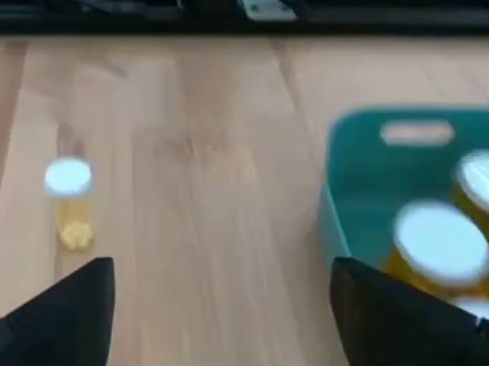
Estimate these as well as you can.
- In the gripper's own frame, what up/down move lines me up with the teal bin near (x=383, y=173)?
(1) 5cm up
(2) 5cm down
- (2)
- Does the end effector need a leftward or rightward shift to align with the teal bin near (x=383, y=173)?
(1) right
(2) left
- (1)
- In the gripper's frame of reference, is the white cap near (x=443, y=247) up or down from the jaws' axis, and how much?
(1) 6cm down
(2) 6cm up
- (1)
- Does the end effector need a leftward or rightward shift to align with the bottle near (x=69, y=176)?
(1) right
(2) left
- (2)
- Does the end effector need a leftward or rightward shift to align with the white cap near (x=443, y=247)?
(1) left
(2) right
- (2)
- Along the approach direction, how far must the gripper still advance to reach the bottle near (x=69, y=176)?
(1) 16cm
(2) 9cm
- (1)
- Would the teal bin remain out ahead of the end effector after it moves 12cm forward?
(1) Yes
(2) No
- (1)
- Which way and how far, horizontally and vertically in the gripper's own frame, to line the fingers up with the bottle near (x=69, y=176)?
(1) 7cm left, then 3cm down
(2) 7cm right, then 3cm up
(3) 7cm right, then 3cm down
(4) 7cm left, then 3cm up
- (1)
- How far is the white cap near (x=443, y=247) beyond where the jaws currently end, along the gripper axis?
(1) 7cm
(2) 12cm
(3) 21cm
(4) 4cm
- (2)
